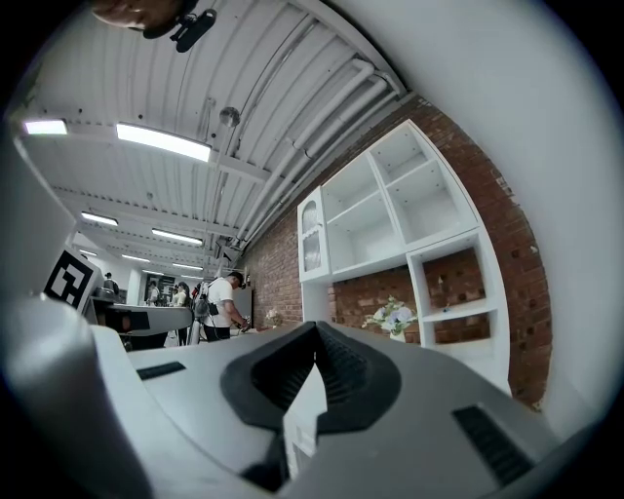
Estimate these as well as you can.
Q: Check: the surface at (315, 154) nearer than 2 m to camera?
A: yep
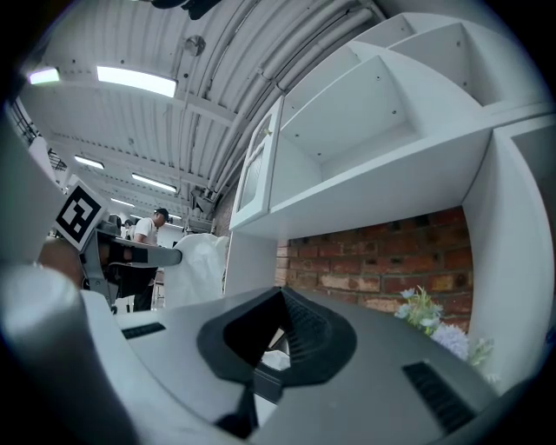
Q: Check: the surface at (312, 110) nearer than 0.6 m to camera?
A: yep
